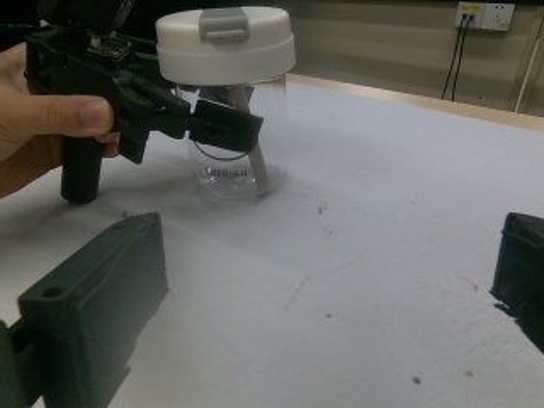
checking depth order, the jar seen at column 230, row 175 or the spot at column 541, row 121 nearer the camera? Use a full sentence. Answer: Comparing how far the jar seen at column 230, row 175 and the spot at column 541, row 121 are from the camera, the nearer is the jar seen at column 230, row 175.
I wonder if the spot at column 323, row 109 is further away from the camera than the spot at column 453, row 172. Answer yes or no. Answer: yes
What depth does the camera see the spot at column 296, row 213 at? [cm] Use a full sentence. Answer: The spot at column 296, row 213 is at a depth of 24.7 centimetres.
